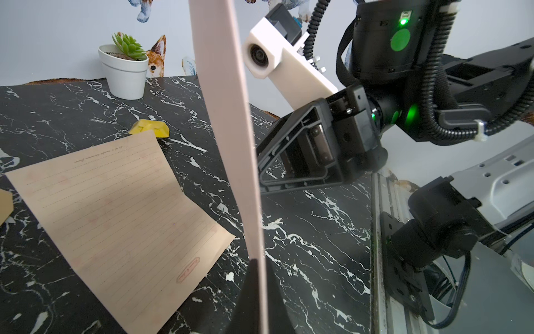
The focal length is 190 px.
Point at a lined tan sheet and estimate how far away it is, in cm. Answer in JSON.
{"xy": [138, 240], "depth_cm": 22.5}
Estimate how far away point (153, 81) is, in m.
0.545
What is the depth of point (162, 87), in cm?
53.8
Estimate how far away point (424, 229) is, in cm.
29.3
